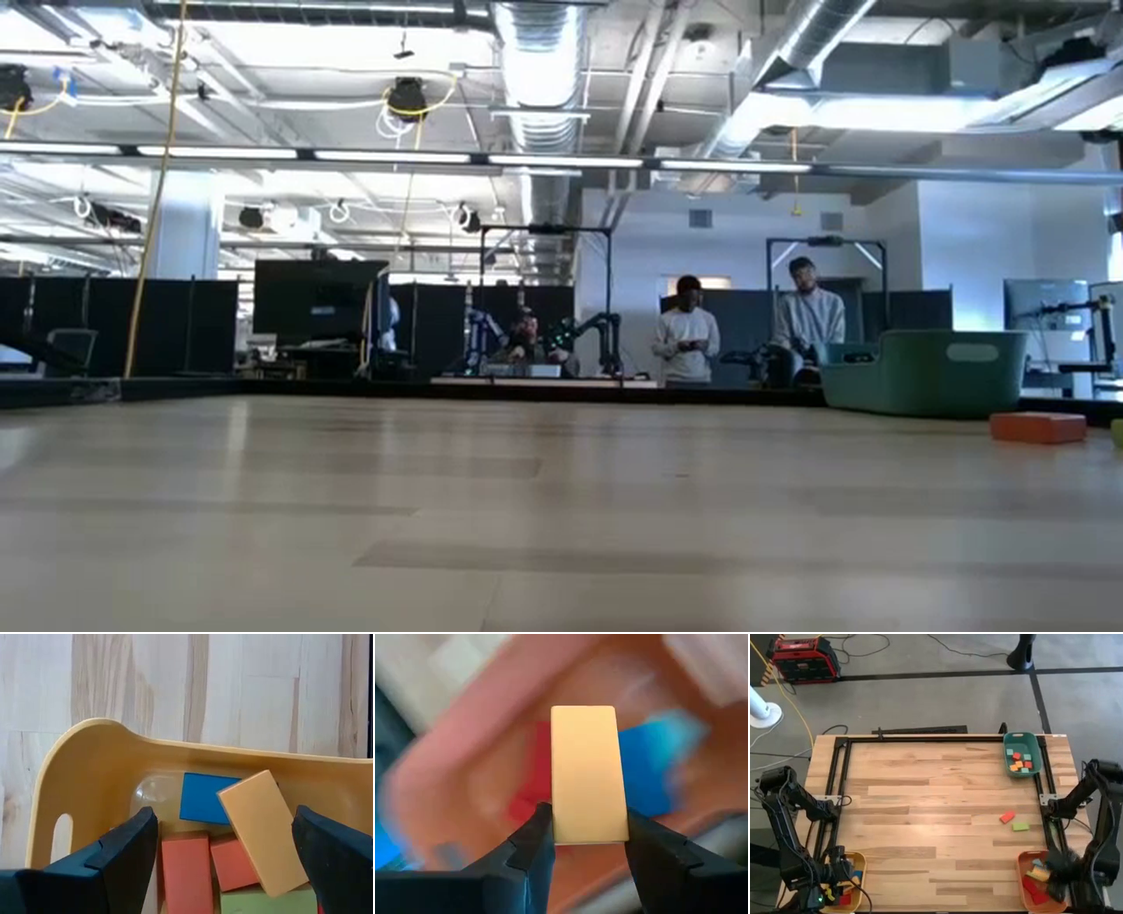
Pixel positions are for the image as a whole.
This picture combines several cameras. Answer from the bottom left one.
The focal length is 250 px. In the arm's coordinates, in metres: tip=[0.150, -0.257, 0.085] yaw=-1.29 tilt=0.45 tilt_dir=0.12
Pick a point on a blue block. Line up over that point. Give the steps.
Blue block: pixel (211, 798)
Spot straight below the gripper: (210, 813)
Gap right in the image ~ 0.001 m
Gap up in the image ~ 0.009 m
Image right, in the arm's axes = (cos(yaw), sin(yaw)) = (cos(-1.29), sin(-1.29)) = (0.277, -0.961)
Image up, in the arm's axes = (-sin(yaw), cos(yaw)) = (0.961, 0.277)
Move = gap right * image right + gap up * image up = 0.001 * (0.277, -0.961) + 0.009 * (0.961, 0.277) = (0.009, 0.002) m
New position = tip + move = (0.150, -0.257) + (0.009, 0.002) = (0.159, -0.255) m
Distance to move = sqrt(0.009**2 + 0.002**2) = 0.009 m
Lined up before moving (within 0.02 m)? 0.009 < 0.02, so yes
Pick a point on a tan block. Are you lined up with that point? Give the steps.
Tan block: pixel (262, 832)
Spot straight below the gripper: (210, 813)
Gap right in the image ~ 0.027 m
Gap up in the image ~ -0.009 m
Image right, in the arm's axes = (cos(yaw), sin(yaw)) = (cos(-1.29), sin(-1.29)) = (0.277, -0.961)
Image up, in the arm's axes = (-sin(yaw), cos(yaw)) = (0.961, 0.277)
Move = gap right * image right + gap up * image up = 0.027 * (0.277, -0.961) + (-0.009) * (0.961, 0.277) = (-0.001, -0.028) m
New position = tip + move = (0.150, -0.257) + (-0.001, -0.028) = (0.149, -0.285) m
Distance to move = sqrt((-0.001)**2 + (-0.028)**2) = 0.028 m
Lined up (within 0.02 m)? 0.028 >= 0.02, so no
